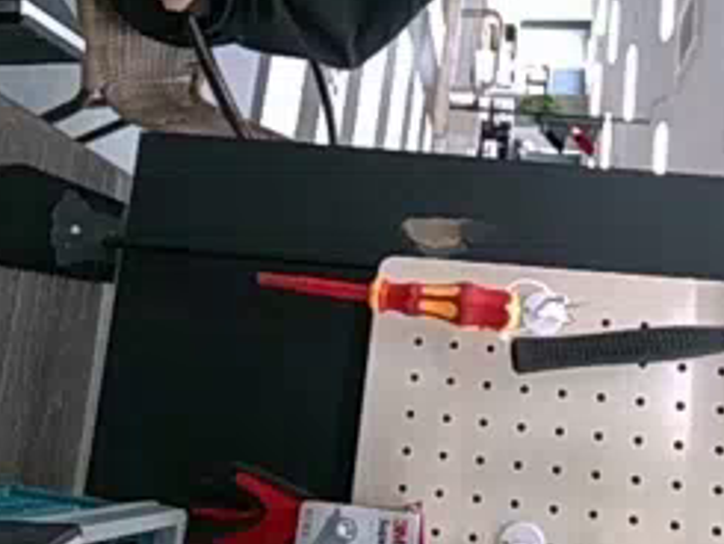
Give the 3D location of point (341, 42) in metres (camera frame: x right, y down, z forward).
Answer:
(-0.031, -0.361, 1.022)

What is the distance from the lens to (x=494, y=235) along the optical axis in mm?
545

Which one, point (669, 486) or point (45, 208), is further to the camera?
point (45, 208)

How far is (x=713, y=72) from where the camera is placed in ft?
11.986

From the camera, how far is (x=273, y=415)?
523 mm

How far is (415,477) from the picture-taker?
1.548 feet

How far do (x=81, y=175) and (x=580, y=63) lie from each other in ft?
16.692

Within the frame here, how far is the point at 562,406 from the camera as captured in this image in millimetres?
463

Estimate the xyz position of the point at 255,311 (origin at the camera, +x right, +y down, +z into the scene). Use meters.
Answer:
(-0.090, 0.034, 0.549)

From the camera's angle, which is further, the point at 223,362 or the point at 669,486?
the point at 223,362

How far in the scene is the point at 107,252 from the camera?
0.575 meters

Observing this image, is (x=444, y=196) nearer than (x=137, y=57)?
Yes

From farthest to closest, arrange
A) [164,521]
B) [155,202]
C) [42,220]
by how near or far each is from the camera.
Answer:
1. [155,202]
2. [42,220]
3. [164,521]

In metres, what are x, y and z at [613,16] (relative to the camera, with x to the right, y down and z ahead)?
(1.885, -1.918, 4.751)

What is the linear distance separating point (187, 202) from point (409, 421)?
288mm

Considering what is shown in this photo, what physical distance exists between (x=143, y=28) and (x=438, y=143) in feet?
13.393

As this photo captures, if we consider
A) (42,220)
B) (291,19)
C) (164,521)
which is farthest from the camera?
(291,19)

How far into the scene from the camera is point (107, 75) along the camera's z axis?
114.1 centimetres

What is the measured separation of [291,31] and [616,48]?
14.242ft

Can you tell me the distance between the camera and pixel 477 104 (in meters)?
5.019

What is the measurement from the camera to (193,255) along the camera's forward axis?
572mm

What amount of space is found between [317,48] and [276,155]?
0.510 m

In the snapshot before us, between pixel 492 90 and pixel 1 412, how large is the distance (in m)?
4.952
